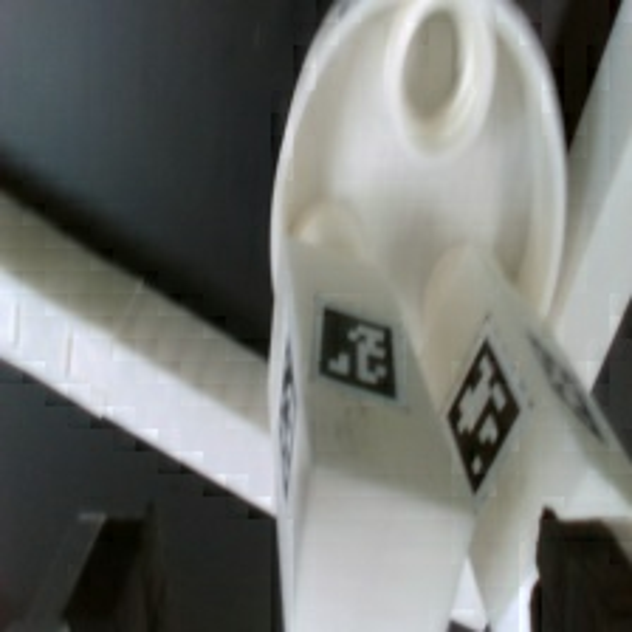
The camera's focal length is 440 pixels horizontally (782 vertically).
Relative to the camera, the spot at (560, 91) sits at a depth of 172 millimetres.
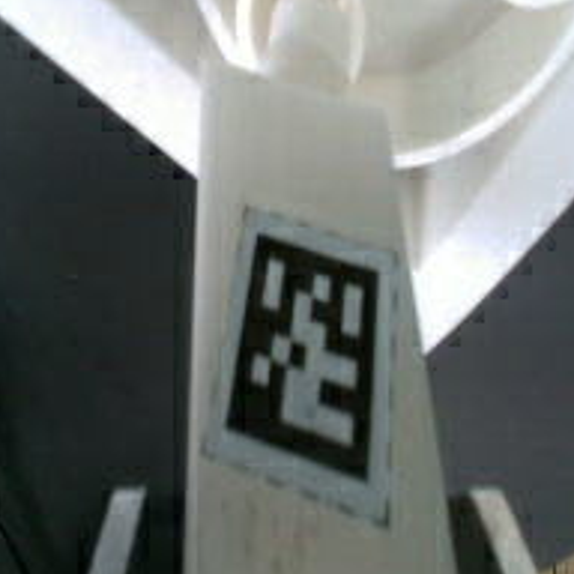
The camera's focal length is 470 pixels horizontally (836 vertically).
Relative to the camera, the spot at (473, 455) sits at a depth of 248 millimetres.
